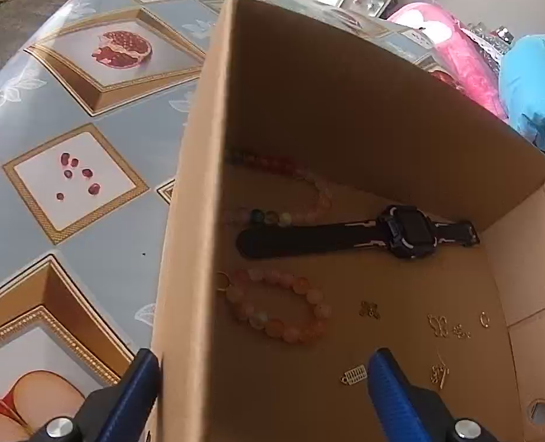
[INFO] 3D distance between point 424,159 and the open cardboard box at pixel 320,104: 0.090 m.
[INFO] distance camera to point 424,159: 0.244 m.
[INFO] spatial distance the fruit-patterned tablecloth at pixel 72,175 to the black watch at pixel 402,231: 0.215 m.
[INFO] camera range to point 493,87: 0.555 m.
[INFO] sensor-to-fruit-patterned tablecloth at pixel 72,175 distance: 0.190 m.
[INFO] proximity winner the black watch at pixel 402,231 vs point 33,393: Point 33,393.
